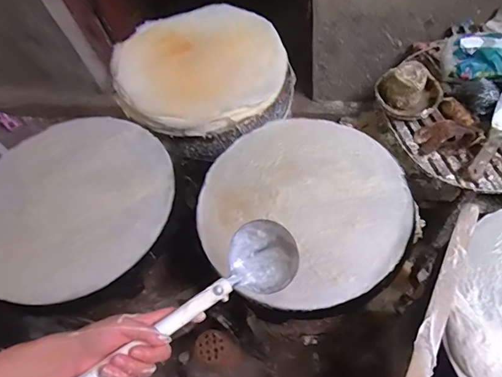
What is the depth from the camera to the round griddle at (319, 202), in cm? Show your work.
Opposite edges: (196, 213), (416, 213)
Real span across the view ≈ 39.5 cm
Apparent span = 416 − 196 = 220 px
Focal length ≈ 380 px
Depth = focal length × real span / apparent span = 380 × 39.5 / 220 = 68.2 cm
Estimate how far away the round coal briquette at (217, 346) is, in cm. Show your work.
Opposite edges: (192, 351), (241, 351)
Real span across the view ≈ 15.3 cm
Apparent span = 241 − 192 = 49 px
Depth = focal length × real span / apparent span = 380 × 15.3 / 49 = 118.7 cm
